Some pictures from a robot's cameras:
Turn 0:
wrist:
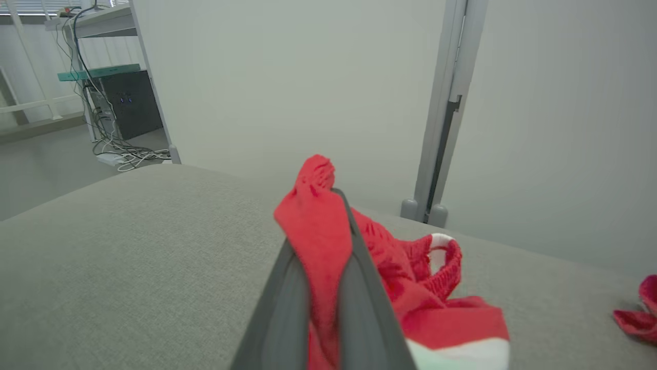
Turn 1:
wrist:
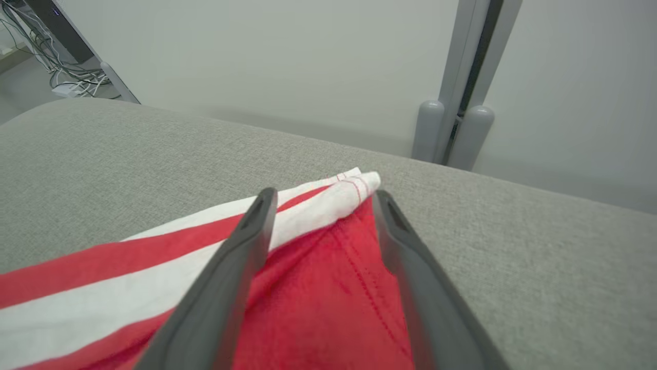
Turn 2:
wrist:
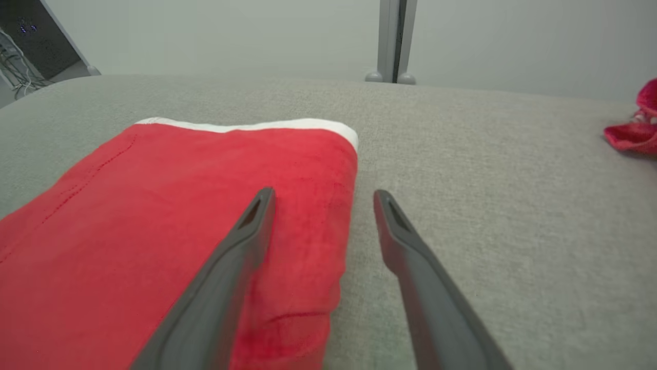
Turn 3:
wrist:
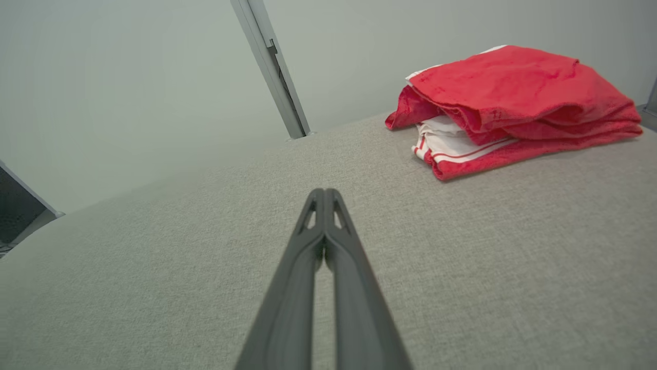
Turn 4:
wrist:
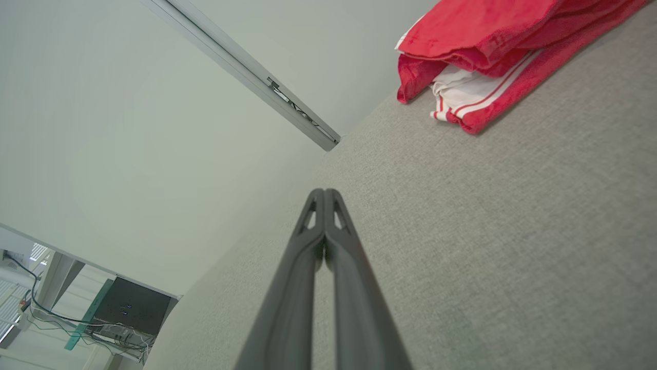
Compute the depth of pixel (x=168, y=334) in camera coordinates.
about 52.9 cm
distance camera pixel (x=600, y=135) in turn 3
about 22.5 cm
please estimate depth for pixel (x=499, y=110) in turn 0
about 49.1 cm
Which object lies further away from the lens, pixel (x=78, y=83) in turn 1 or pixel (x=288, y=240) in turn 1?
pixel (x=78, y=83) in turn 1
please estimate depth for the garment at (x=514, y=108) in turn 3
about 21.1 cm
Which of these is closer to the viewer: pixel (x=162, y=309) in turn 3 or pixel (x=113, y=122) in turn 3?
pixel (x=162, y=309) in turn 3
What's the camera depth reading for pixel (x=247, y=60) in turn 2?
about 64.2 cm
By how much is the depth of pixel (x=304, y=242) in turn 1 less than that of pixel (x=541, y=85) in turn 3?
9.4 cm
